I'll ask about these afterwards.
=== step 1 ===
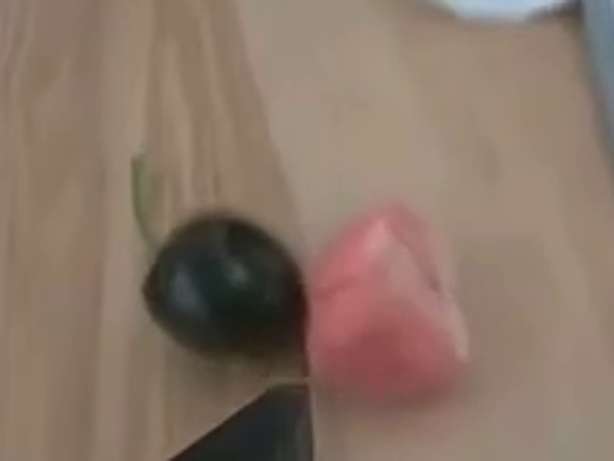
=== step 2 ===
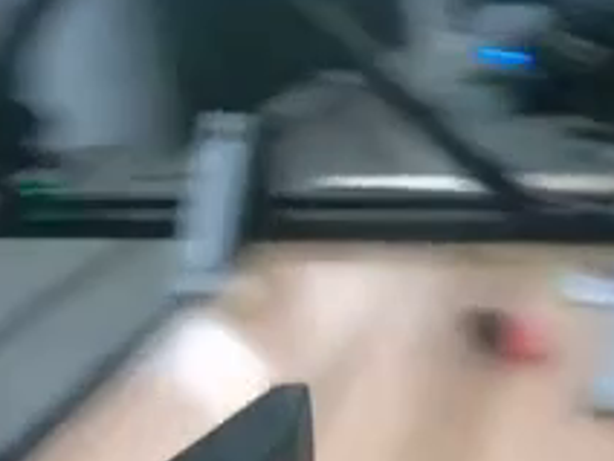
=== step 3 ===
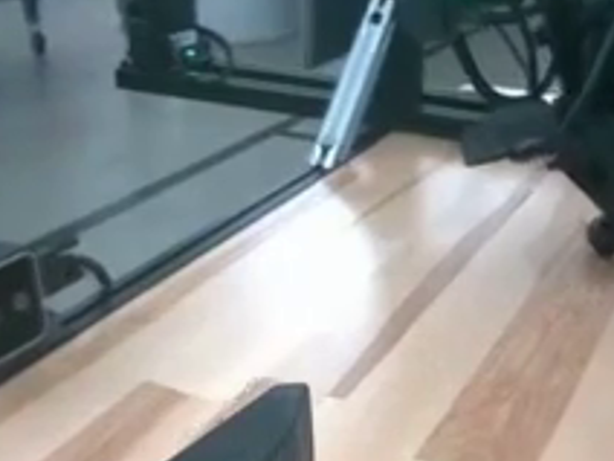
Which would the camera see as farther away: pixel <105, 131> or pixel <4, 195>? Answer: Pixel <105, 131> is further away.
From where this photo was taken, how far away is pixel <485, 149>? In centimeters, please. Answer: Around 48.3 cm.
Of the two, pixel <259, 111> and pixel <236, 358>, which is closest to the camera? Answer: Looks like pixel <236, 358>.
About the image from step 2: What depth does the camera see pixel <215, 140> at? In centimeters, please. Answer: It's roughly 75.3 cm from the lens.
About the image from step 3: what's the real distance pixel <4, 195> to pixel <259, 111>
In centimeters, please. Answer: It's about 206.0 cm.
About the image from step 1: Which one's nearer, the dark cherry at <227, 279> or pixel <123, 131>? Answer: Closer: the dark cherry at <227, 279>
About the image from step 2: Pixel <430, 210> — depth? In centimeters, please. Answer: Roughly 77.3 cm.
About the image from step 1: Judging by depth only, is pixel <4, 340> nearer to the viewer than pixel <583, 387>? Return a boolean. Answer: false
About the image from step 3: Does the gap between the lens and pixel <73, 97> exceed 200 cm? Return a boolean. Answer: true
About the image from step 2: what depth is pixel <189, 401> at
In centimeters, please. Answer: 54.6 cm or so.
